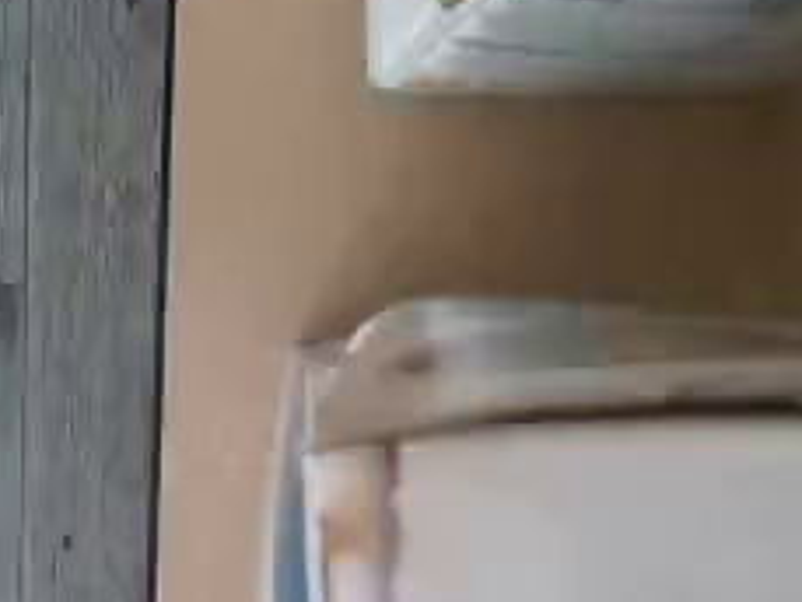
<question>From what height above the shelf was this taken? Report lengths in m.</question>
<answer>About 0.315 m.</answer>
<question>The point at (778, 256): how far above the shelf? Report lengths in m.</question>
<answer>About 0.000 m.</answer>
